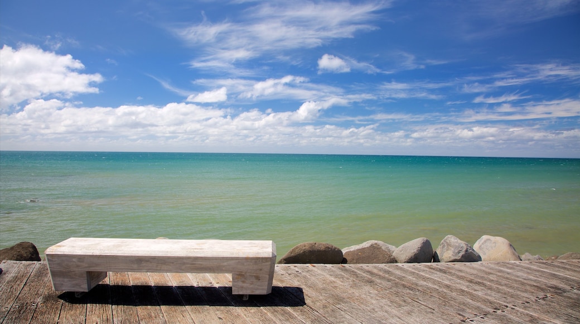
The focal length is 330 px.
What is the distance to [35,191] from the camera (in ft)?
65.2

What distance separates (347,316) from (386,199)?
15.9 meters

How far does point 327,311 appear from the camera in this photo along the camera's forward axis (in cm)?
342

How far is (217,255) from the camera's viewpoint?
11.0ft

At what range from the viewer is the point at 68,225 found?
11.6m

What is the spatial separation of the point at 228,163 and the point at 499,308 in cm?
7426

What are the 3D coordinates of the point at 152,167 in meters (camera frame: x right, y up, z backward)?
(-22.33, -0.86, -53.06)

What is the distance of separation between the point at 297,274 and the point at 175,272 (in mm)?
1797

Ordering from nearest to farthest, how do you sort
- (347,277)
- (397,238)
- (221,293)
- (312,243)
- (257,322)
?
(257,322) < (221,293) < (347,277) < (312,243) < (397,238)

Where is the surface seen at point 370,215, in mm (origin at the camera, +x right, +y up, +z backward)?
(3451, -2281, -13992)

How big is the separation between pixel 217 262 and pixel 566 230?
554 inches

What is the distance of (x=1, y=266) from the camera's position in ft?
14.2

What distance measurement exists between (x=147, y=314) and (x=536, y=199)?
2321 cm

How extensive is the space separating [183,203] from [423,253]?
12695 millimetres

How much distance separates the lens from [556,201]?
18906mm

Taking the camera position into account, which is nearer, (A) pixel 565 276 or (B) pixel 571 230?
(A) pixel 565 276

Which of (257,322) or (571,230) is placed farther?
(571,230)

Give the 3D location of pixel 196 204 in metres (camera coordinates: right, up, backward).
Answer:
(-4.62, -2.08, -16.16)

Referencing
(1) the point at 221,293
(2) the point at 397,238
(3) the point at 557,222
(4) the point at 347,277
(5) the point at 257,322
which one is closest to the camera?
(5) the point at 257,322

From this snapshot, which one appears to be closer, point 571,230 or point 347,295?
point 347,295

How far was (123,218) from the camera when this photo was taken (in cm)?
1286

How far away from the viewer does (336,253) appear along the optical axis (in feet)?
19.3

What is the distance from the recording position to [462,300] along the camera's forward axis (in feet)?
12.5
